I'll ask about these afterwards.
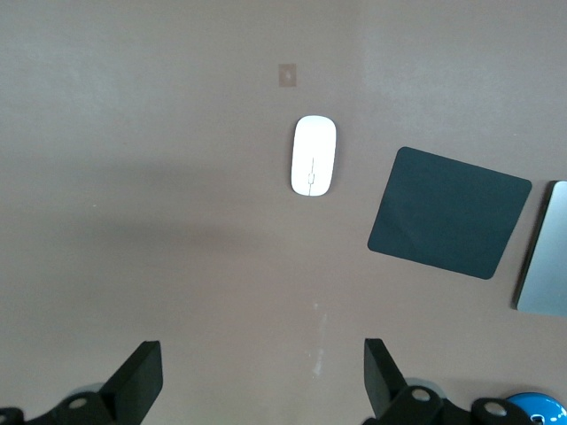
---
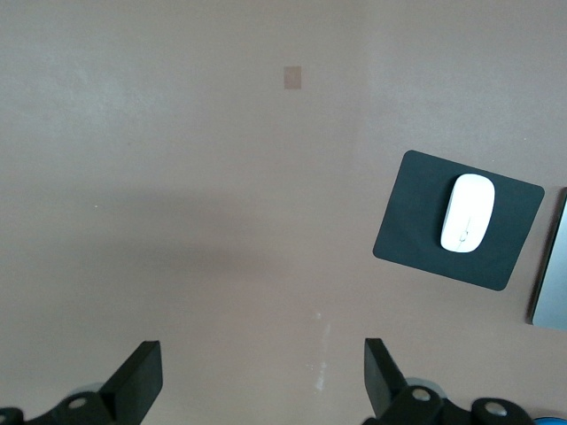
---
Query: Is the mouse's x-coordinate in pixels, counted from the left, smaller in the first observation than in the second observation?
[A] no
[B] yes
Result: [B] yes
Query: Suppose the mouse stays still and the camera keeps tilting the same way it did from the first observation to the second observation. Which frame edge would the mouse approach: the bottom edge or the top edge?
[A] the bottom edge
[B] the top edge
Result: [A] the bottom edge
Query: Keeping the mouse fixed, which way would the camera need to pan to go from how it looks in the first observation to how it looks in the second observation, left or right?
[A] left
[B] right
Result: [A] left
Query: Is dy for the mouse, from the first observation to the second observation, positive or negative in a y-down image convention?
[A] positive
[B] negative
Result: [A] positive
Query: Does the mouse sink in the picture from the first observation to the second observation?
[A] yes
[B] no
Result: [A] yes
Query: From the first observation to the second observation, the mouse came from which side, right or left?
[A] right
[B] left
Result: [B] left
